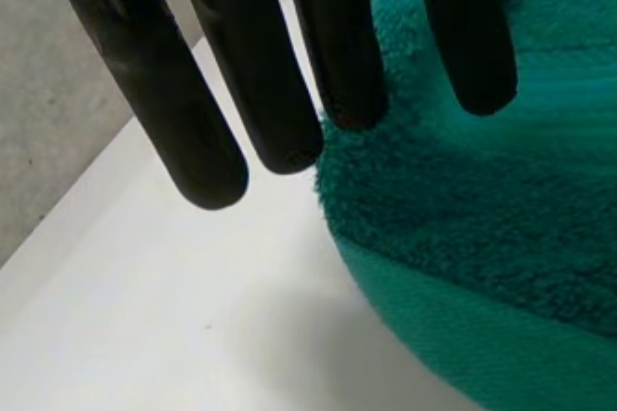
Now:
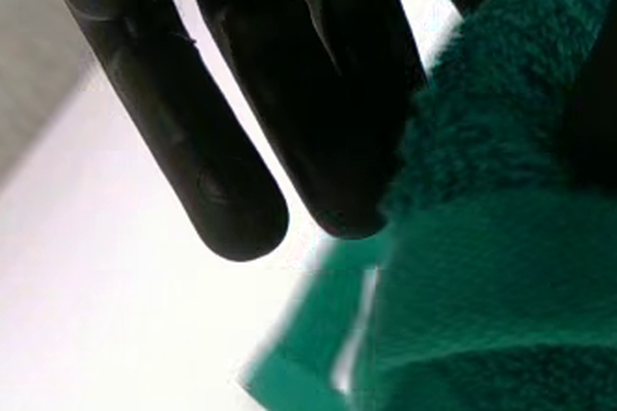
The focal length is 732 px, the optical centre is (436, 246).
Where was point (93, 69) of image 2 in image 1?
[19, 247]
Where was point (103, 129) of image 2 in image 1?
[11, 312]
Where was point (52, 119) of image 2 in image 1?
out of view
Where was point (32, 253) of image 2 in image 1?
out of view
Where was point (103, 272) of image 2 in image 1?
out of view
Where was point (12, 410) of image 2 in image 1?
out of view
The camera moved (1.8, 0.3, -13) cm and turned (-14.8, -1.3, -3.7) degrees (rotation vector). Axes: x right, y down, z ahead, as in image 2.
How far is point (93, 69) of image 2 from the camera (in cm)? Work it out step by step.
In image 1: (19, 247)
Lens distortion: small
Without the rotation = (19, 247) rotated by (14.8, 1.3, 3.7) degrees = (32, 27)
Disparity in x = 32 - 93 = -61 px
Pixels from centre = 32 - 436 = -404 px
Depth = (focal length · move right - pixels from centre · move ahead) / disparity = (732 · 1.8 - (-404) · (-13)) / (-61) = (1317.6 - 5252) / (-61) = -3934.4 / (-61) = 64.5 cm
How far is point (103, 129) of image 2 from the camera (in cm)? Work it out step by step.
In image 1: (11, 312)
Lens distortion: small
Without the rotation = (11, 312) rotated by (14.8, 1.3, 3.7) degrees = (30, 95)
Disparity in x = 30 - 103 = -73 px
Pixels from centre = 30 - 436 = -406 px
Depth = (focal length · move right - pixels from centre · move ahead) / disparity = (732 · 1.8 - (-406) · (-13)) / (-73) = (1317.6 - 5278) / (-73) = -3960.4 / (-73) = 54.3 cm
